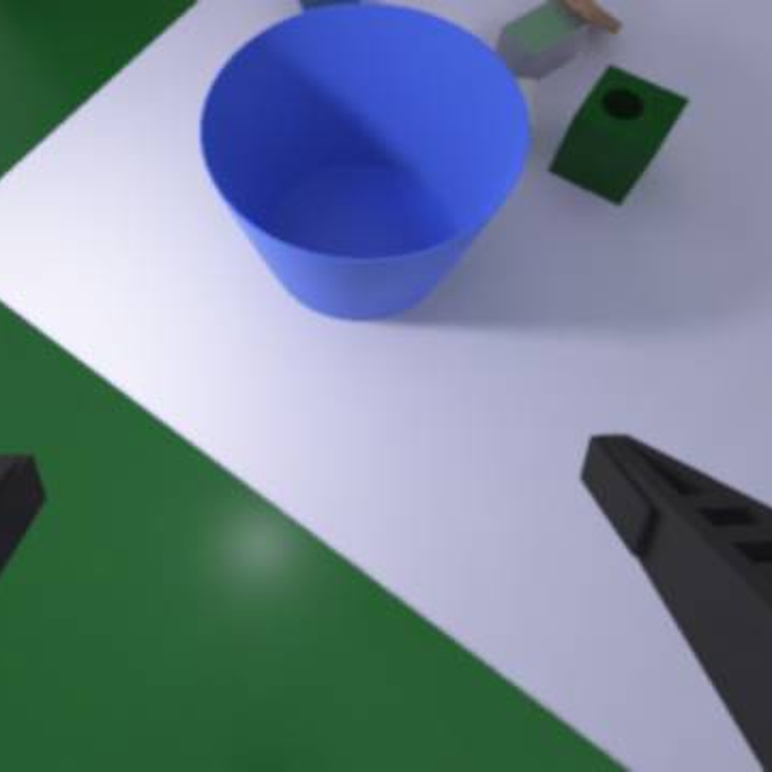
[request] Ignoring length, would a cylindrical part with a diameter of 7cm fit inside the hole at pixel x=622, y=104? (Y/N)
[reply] N
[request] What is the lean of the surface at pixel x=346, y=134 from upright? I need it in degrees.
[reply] 13 degrees
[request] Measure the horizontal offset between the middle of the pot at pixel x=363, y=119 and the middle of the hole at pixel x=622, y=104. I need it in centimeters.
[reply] 24cm
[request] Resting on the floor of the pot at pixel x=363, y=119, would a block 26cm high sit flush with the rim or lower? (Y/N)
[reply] N
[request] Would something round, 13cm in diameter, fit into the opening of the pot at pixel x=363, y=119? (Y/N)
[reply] Y
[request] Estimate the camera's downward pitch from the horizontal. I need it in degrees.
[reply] 69 degrees
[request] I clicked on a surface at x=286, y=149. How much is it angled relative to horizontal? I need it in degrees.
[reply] 77 degrees
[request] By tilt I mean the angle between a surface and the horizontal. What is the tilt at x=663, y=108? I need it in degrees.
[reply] 0 degrees
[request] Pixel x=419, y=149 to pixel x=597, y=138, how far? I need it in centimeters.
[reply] 15cm
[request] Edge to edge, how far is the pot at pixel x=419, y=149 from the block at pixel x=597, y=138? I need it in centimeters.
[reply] 9cm
